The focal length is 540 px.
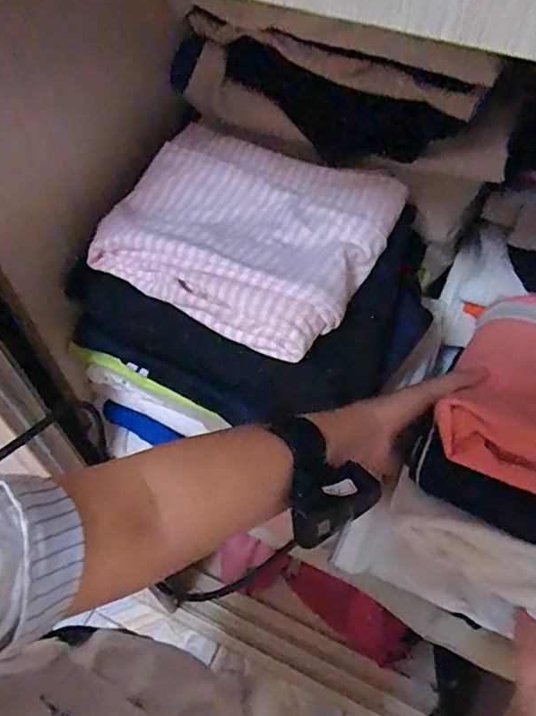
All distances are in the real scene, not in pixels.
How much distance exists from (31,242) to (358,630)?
99.3cm

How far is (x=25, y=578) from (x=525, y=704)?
0.327 m

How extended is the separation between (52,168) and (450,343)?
44.3 centimetres

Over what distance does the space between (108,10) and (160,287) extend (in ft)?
0.611

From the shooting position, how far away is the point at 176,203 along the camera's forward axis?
465mm

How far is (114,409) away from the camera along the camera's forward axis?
58.3cm

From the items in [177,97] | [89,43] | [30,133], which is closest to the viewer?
[89,43]

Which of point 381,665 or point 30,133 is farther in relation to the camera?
point 381,665

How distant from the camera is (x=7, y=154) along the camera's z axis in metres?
0.428

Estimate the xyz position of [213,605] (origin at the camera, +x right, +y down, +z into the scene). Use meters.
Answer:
(-0.120, 0.548, 1.189)

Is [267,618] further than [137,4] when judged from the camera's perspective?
Yes

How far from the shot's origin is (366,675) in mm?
1127

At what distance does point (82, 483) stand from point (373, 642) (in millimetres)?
1026

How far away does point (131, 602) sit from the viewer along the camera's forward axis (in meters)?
1.206

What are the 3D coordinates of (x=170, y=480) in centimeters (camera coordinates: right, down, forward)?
(-6.0, 7.5, 32.9)

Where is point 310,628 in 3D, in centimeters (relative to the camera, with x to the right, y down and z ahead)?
(9.1, 57.7, 114.3)

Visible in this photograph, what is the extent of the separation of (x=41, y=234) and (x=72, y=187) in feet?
0.226

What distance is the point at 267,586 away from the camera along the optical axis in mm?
1130

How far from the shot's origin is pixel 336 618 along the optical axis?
3.710ft

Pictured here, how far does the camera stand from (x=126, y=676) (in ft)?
1.356

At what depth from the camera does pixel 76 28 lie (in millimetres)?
344

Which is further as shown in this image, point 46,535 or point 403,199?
point 403,199

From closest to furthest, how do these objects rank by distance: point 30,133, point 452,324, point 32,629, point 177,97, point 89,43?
point 32,629, point 89,43, point 30,133, point 177,97, point 452,324
